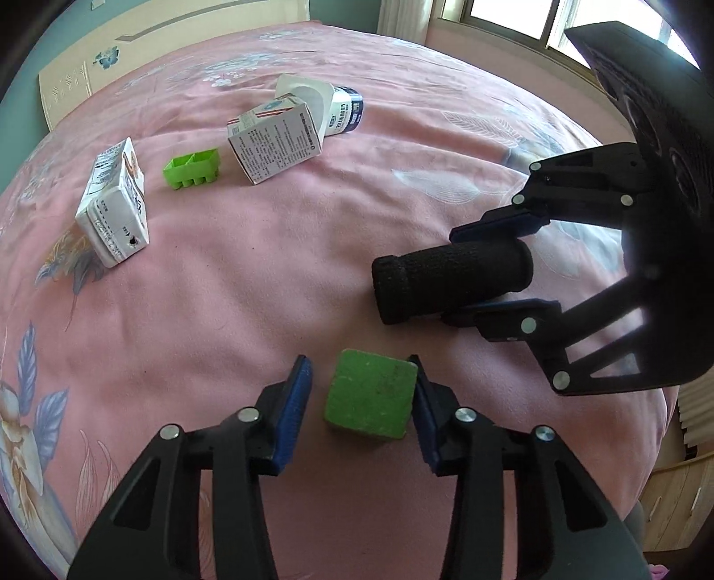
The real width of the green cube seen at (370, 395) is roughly 0.029 m.
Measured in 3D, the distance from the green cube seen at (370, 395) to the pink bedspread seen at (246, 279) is 0.091 m.
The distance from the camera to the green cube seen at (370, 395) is 0.090 m.
